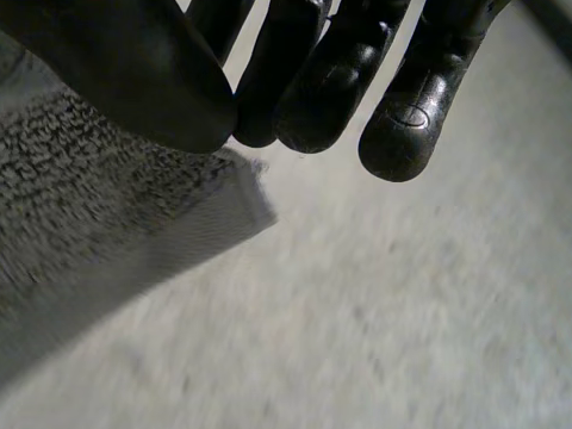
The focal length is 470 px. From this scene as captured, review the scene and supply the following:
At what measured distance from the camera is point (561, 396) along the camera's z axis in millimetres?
835

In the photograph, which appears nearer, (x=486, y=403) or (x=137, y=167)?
(x=137, y=167)

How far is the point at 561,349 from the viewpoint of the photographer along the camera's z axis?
878mm

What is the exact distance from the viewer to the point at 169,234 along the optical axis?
588mm

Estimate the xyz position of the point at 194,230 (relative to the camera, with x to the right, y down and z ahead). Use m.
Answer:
(-0.119, 0.021, 0.605)

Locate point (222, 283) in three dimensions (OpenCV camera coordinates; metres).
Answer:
(-0.082, 0.087, 0.601)

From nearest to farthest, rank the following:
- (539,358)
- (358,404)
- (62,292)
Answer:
(62,292)
(358,404)
(539,358)

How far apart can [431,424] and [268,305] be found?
0.288 metres

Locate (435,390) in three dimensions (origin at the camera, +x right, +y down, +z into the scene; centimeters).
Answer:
(21.2, 25.1, 70.6)

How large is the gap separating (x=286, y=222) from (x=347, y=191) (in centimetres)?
13.2

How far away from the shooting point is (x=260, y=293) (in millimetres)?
621

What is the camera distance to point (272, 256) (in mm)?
649

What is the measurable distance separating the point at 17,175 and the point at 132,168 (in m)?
0.136

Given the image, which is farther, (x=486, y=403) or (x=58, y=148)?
(x=486, y=403)

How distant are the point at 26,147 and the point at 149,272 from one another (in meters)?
0.211

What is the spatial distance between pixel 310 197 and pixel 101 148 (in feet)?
1.011

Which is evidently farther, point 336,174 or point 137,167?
point 336,174

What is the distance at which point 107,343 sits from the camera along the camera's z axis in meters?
0.513

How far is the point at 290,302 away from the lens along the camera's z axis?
0.638m

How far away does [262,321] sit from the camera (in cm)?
61.0

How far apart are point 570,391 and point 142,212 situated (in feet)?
2.536

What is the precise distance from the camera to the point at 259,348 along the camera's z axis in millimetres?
595

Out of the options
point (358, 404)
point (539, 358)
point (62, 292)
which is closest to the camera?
point (62, 292)
